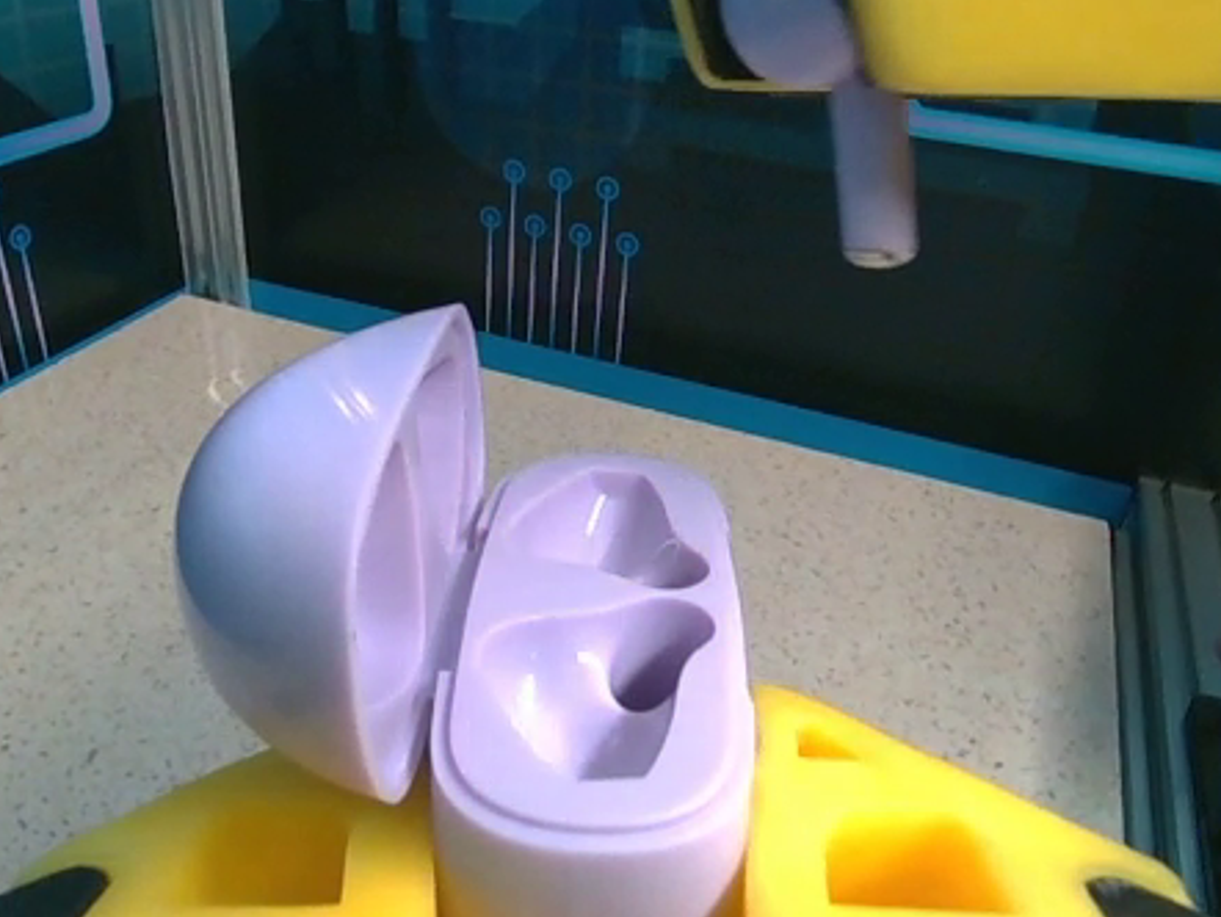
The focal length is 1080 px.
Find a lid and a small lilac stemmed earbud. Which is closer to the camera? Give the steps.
Lid: pixel (330, 504), depth ~ 6.0 cm
Small lilac stemmed earbud: pixel (788, 26), depth ~ 8.1 cm
Compare the depths: 6.0 < 8.1
Closer to the camera: lid
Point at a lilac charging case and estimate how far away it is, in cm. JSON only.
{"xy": [542, 633], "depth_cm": 7.0}
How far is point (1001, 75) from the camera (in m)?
0.07
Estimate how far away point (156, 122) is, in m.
0.84
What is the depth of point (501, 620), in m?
0.07
